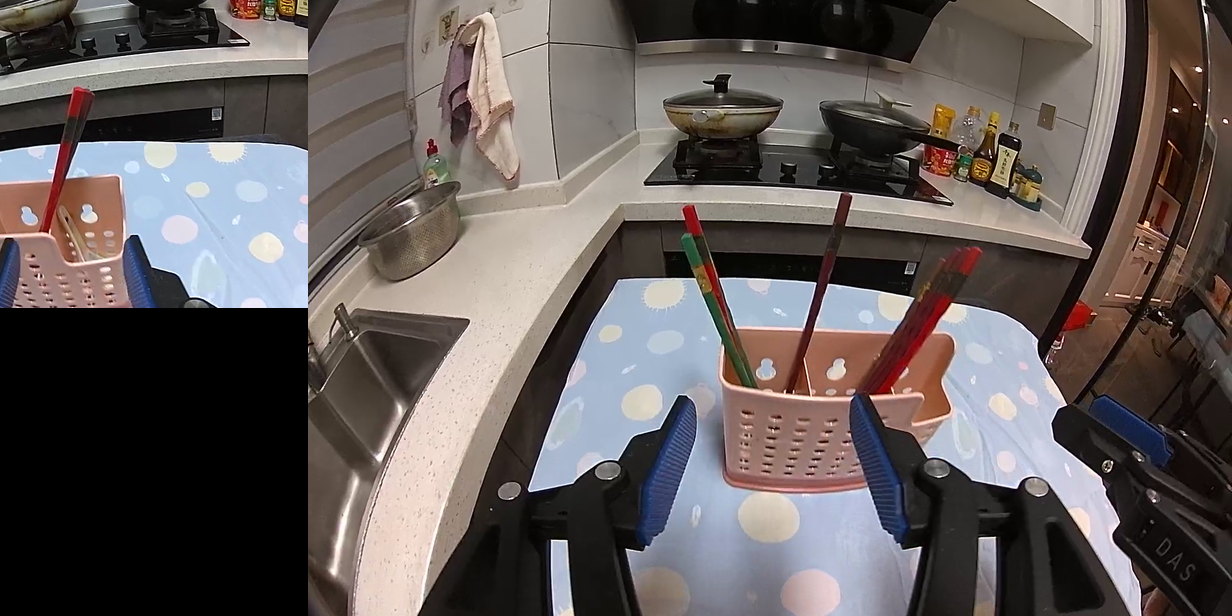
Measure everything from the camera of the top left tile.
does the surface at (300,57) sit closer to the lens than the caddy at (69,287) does No.
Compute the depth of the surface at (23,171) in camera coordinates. I'd estimate 49.1 centimetres.
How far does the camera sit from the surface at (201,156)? The camera is 51.1 centimetres from the surface at (201,156).
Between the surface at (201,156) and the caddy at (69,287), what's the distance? Approximately 31.1 centimetres.
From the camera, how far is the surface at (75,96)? The depth is 21.5 centimetres.
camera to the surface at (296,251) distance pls I'd say 36.3 centimetres.
